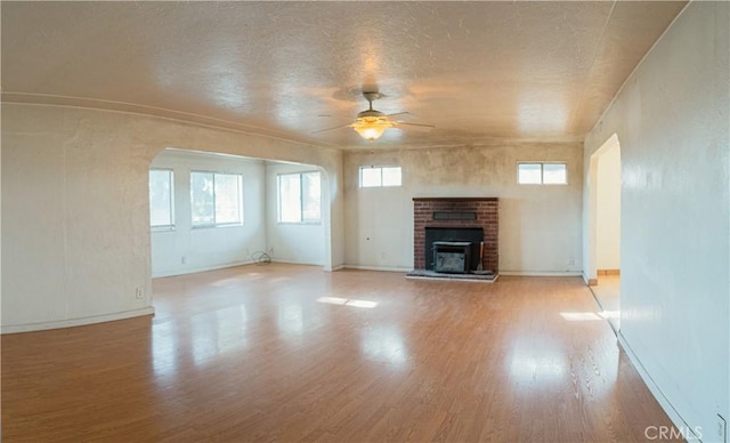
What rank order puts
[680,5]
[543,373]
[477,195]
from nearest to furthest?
1. [680,5]
2. [543,373]
3. [477,195]

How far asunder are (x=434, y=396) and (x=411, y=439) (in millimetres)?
601

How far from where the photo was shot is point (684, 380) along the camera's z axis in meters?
2.57

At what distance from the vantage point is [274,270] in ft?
31.0

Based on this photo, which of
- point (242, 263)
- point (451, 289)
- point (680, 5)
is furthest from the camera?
point (242, 263)

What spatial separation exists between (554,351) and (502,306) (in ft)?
5.72

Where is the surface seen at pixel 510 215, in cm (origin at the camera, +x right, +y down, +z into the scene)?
(267, -11, 836)

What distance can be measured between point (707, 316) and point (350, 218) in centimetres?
756

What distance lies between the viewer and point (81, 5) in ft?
8.12

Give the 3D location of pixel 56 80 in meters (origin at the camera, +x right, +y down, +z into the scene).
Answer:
(-2.66, -1.21, 3.93)

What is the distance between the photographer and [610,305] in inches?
229

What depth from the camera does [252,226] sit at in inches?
416

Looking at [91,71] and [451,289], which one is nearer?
[91,71]

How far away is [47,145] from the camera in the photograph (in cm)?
491

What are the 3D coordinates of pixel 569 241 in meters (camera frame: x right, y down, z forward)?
(3.64, 0.35, 8.11)

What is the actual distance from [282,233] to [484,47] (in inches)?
319

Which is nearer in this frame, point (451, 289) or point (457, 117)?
point (457, 117)

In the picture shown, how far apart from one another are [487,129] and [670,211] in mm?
4143

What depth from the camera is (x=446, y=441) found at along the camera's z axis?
256 centimetres

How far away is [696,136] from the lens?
7.89 feet

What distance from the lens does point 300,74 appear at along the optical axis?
12.4ft

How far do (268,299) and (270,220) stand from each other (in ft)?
15.1

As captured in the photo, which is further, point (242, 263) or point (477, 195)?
point (242, 263)
